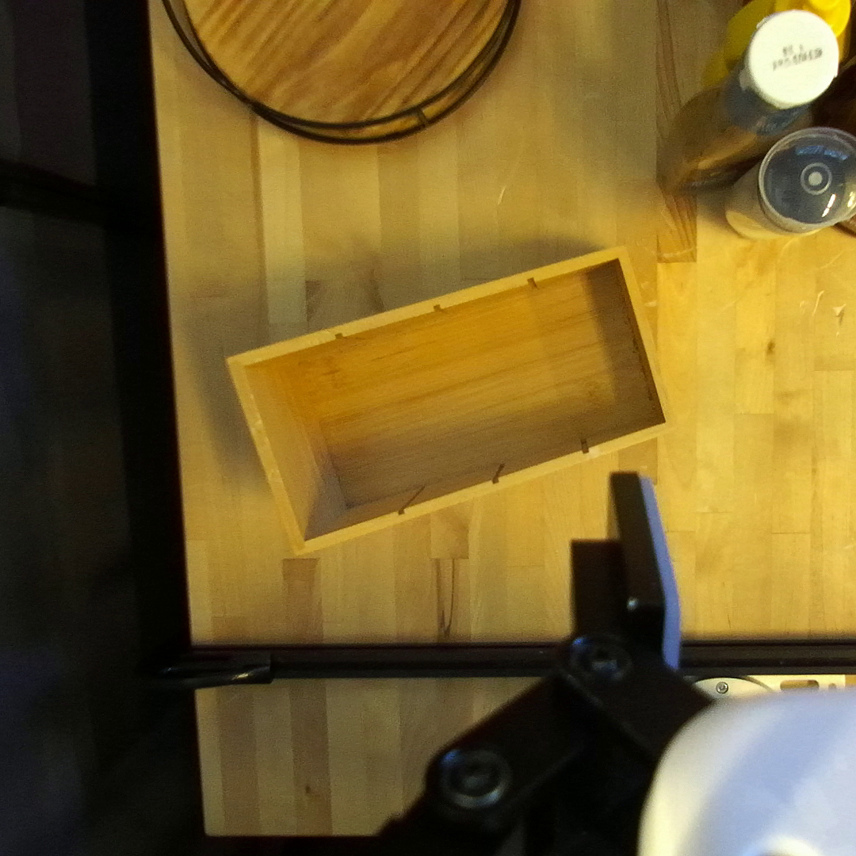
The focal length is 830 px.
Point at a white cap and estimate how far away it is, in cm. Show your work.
Location: (793, 46)
Endpoints: (744, 59), (838, 59)
Size in the image = 838 - 744 = 94 px
Real size ~ 4.2 cm
Depth = focal length * real size / size in the image = 830 * 4.2 / 94 = 37.1 cm
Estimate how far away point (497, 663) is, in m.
0.619
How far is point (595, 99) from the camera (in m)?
0.582
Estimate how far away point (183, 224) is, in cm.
60.0
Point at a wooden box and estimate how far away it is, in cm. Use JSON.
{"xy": [450, 396], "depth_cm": 60.2}
